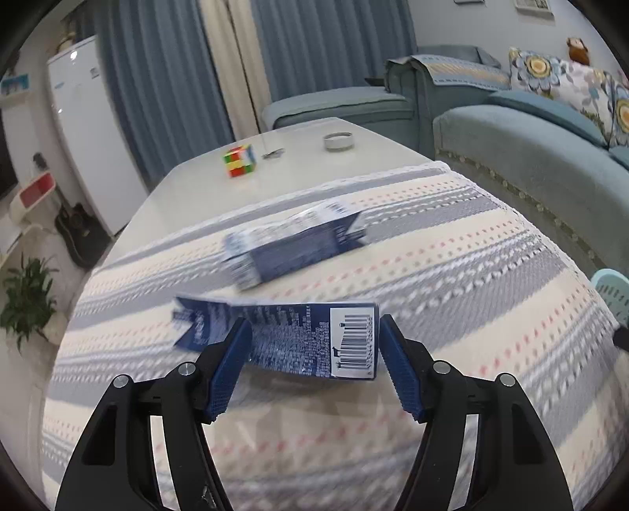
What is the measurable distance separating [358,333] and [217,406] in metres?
0.07

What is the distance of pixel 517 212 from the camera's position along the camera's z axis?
0.23 metres

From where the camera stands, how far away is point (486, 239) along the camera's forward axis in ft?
0.68

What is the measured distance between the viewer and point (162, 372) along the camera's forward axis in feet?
0.54

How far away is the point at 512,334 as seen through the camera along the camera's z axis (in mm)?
131

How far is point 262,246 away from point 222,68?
2.01 meters

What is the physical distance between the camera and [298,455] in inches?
4.35

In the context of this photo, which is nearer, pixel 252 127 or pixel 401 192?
pixel 401 192

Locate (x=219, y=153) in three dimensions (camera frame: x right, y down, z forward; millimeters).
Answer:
(-338, -381, 754)

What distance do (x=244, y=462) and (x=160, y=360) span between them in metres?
0.12

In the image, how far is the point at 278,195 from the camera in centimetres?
37.0

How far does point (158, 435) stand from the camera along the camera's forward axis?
121mm

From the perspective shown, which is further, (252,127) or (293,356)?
(252,127)

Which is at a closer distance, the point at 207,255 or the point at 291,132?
the point at 207,255

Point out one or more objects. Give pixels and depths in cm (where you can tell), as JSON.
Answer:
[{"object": "striped tablecloth", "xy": [452, 299], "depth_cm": 16.9}, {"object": "flattened blue carton", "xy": [307, 338], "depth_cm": 11.7}, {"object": "colour cube", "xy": [240, 160], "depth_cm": 47.3}, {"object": "white ring", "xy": [339, 140]}]

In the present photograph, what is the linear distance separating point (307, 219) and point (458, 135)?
36.63 inches

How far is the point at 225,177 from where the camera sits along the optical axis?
20.18 inches

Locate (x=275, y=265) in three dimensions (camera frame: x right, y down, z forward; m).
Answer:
(-0.035, 0.004, 0.214)
